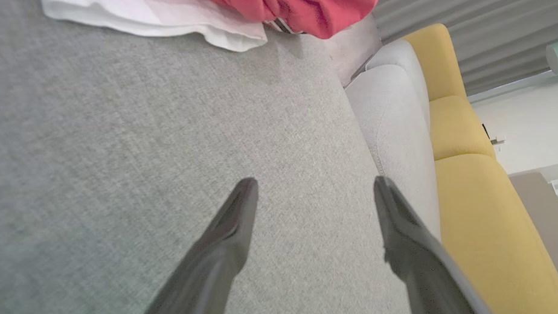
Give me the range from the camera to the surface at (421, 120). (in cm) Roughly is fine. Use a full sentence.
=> The surface at (421, 120) is at a depth of 121 cm.
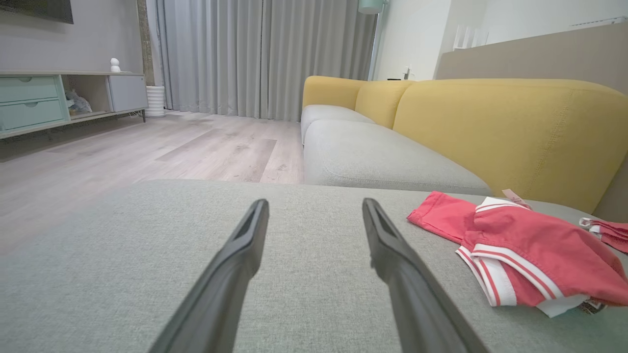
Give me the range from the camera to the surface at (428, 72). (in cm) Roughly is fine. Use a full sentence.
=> The surface at (428, 72) is at a depth of 187 cm.
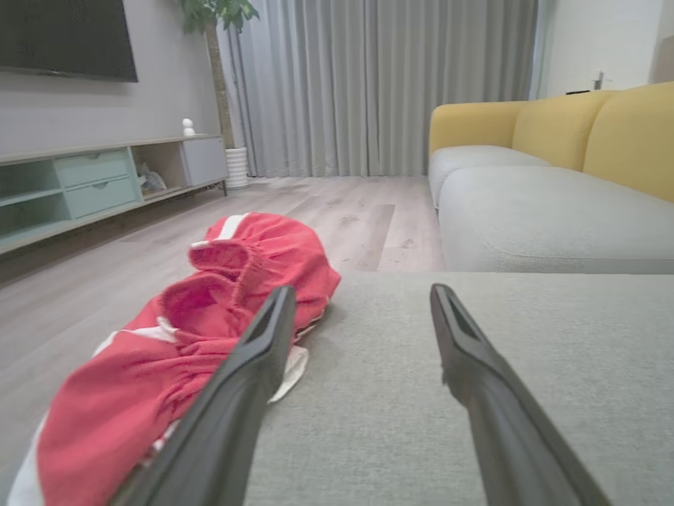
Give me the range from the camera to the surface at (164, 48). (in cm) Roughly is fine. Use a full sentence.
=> The surface at (164, 48) is at a depth of 277 cm.
